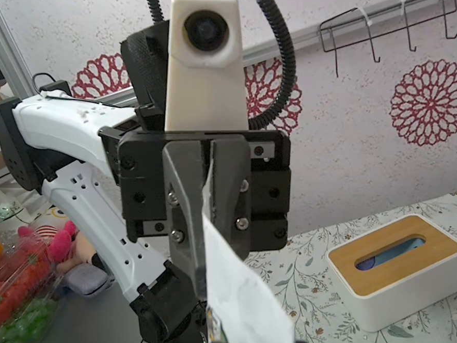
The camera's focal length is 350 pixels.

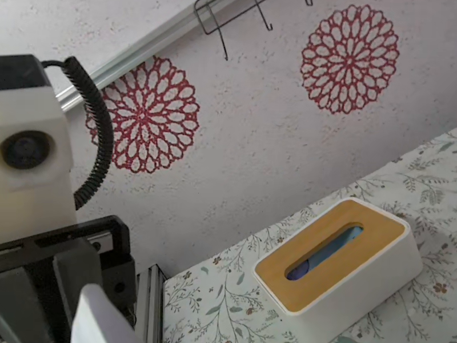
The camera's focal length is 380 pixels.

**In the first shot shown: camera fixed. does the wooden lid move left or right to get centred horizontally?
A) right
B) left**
B

